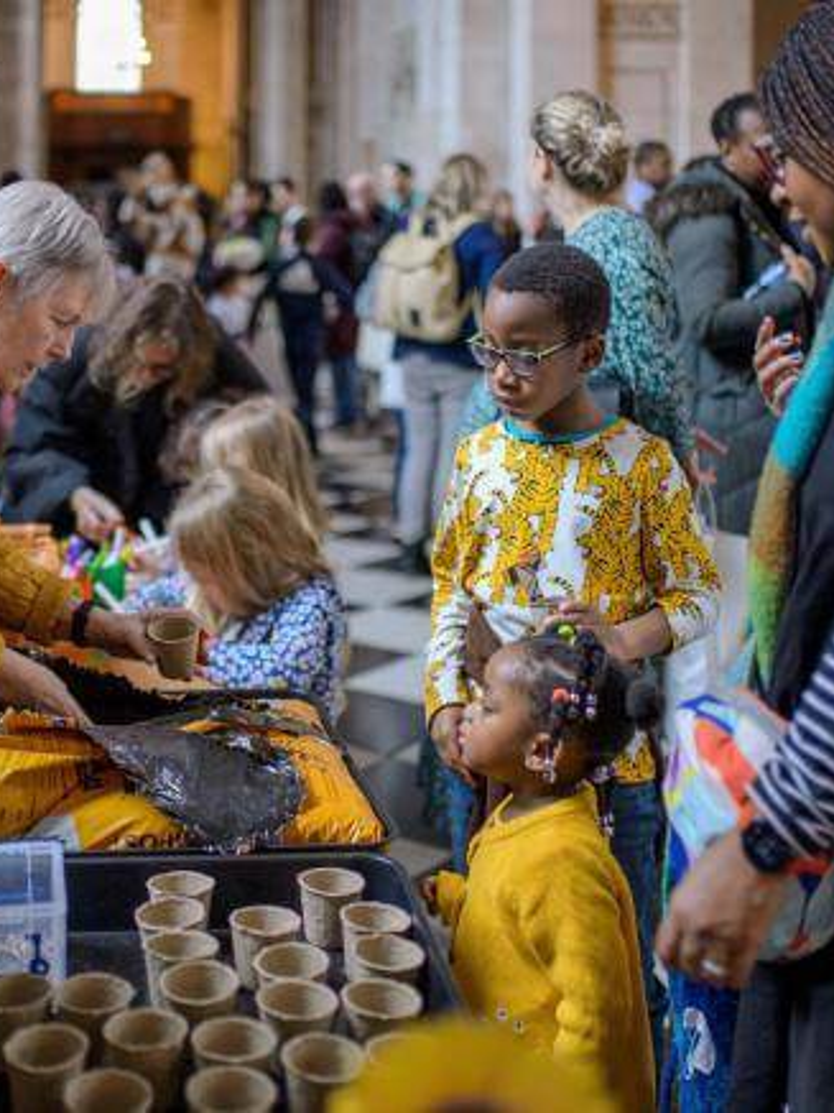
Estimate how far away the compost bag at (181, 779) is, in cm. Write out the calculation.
Endpoints: (132, 723), (270, 847)
True size ≈ 24.4 cm
Size in the image = sqrt((270 - 132)^2 + (847 - 723)^2) = 186 px
Focal length ≈ 1600 px
Depth = focal length * true size / size in the image = 1600 * 24.4 / 186 = 209.9 cm
